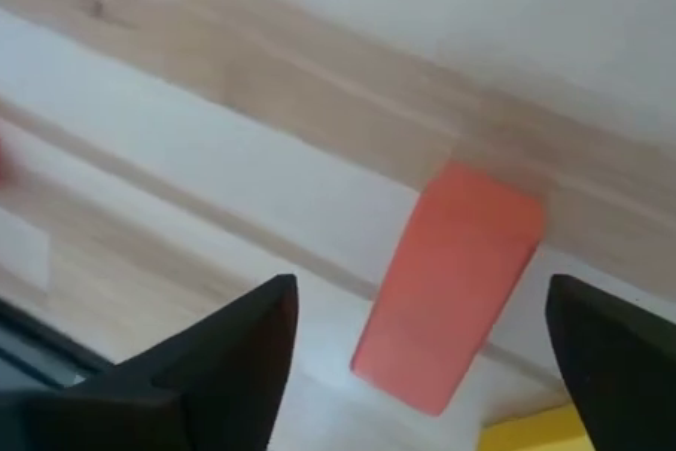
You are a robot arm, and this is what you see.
- closer one? the yellow block @ (538, 447) / the orange block @ (471, 238)
- the orange block
- open gripper how much for the orange block @ (471, 238) (centimetres)?
- around 2.9 cm
- The length of the orange block @ (471, 238) is what (centimetres)?
- around 6.7 cm
